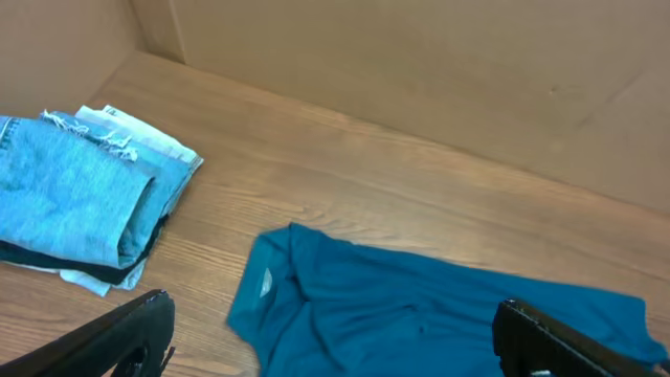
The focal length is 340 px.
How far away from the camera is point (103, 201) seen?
0.43m

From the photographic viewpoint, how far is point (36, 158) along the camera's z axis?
0.42m

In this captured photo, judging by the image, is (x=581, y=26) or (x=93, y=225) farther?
(x=581, y=26)

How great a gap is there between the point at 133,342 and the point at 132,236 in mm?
466

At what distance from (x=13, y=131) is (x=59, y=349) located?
52.1 cm

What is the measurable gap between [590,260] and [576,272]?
5.4 cm

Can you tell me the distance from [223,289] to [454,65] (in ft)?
1.82

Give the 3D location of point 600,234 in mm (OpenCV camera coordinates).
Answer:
(579, 99, 741)

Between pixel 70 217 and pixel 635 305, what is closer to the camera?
pixel 70 217

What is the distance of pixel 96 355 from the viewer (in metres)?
0.07

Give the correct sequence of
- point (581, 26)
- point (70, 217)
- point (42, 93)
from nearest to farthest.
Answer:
point (70, 217) → point (581, 26) → point (42, 93)

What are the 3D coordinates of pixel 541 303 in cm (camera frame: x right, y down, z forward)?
(38.5, 21.5, 63.5)

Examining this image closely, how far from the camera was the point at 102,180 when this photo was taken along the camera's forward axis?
0.44m

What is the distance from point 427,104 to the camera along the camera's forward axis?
69.6 cm

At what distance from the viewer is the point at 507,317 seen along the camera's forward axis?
0.09m

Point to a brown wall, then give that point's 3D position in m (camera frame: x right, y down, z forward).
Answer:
[418,63], at (0.148, -0.230, 0.620)

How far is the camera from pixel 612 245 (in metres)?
0.73

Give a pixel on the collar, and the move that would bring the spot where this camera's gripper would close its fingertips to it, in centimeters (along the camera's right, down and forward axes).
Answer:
(267, 283), offset (-11.5, 12.3, 47.0)

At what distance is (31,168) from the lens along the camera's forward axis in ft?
1.39
